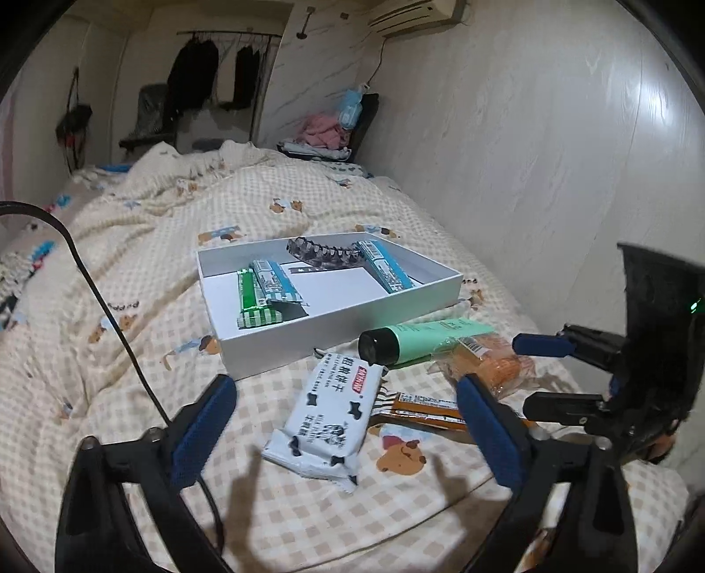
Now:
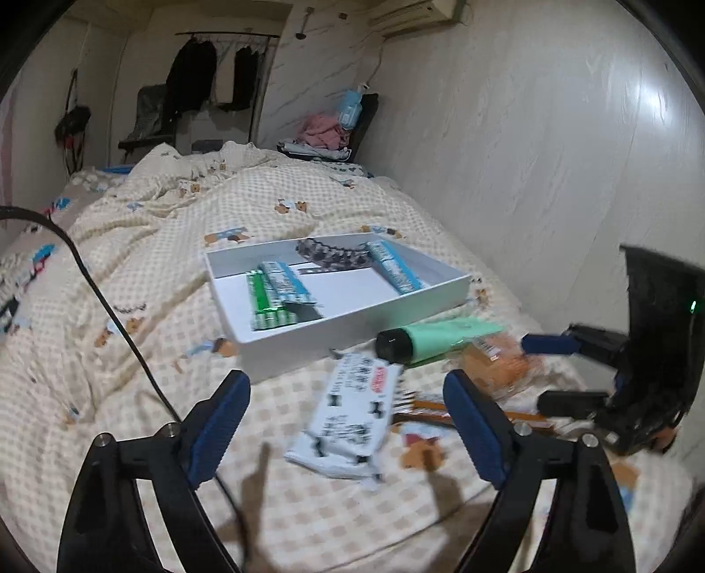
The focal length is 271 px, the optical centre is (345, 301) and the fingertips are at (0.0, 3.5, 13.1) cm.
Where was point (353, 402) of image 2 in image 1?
[333, 401]
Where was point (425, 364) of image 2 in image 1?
[412, 364]
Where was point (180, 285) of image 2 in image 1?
[172, 283]
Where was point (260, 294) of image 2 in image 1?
[248, 293]
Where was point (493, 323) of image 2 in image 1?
[486, 324]
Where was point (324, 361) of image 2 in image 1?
[307, 360]
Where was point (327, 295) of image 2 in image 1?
[314, 295]
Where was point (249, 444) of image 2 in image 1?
[228, 441]
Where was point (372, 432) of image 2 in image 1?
[350, 433]
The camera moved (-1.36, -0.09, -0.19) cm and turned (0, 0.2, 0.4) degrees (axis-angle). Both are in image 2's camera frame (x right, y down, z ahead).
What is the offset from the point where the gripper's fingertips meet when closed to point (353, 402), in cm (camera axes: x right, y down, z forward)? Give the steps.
Same point in image 1: (333, 401)
Lens distortion: too large to triangulate
Depth by eye ≈ 16.3 cm
Right of the camera ≈ 0.5 cm
Down from the camera ≈ 6.4 cm
From the fingertips = (right, down, depth) - fingertips = (0.5, 6.4, 16.3) - (0.0, 3.5, 13.1) = (0.5, 2.9, 3.2) cm
Between the fingers? no
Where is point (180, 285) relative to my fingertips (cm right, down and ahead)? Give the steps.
Same point in image 1: (172, 283)
Lens distortion: too large to triangulate
Depth by eye ≈ 29.3 cm
Right of the camera ≈ -20.6 cm
Down from the camera ≈ -2.0 cm
From the fingertips = (right, down, depth) - fingertips = (-20.6, -2.0, 29.3) - (0.0, 3.5, 13.1) = (-20.6, -5.5, 16.2) cm
Between the fingers? no
